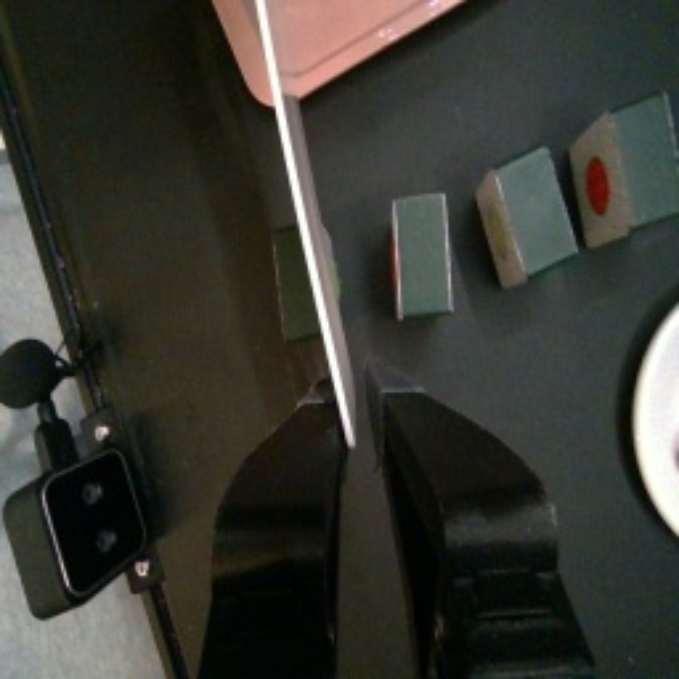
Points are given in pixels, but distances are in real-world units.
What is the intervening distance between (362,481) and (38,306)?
0.799 ft

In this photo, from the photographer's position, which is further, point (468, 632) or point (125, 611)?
point (125, 611)

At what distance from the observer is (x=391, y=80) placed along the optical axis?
0.272 meters

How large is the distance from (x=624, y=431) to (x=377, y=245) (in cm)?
17.8

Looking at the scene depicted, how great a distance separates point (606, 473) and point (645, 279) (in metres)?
0.094

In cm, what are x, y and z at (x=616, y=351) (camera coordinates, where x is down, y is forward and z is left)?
(0.5, 25.8, -17.4)

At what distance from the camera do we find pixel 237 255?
0.274 m

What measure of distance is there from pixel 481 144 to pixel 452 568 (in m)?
0.241

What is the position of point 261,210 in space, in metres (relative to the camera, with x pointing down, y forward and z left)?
(-0.064, 0.273, 0.051)

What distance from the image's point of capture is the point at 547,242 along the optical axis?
0.224m

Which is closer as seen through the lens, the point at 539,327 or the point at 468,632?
the point at 468,632

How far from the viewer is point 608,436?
259 mm

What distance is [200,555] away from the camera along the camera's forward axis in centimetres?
27.6

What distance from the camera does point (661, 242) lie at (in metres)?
0.256

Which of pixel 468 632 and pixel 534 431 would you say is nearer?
pixel 468 632

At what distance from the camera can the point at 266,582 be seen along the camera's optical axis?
2.81 inches

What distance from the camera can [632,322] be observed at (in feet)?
0.844

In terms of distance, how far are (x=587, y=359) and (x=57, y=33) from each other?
15.57 inches

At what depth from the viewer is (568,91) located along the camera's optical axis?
0.261m

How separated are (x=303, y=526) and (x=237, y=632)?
16mm

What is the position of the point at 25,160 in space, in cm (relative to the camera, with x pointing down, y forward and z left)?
(-9.6, 29.3, 22.3)
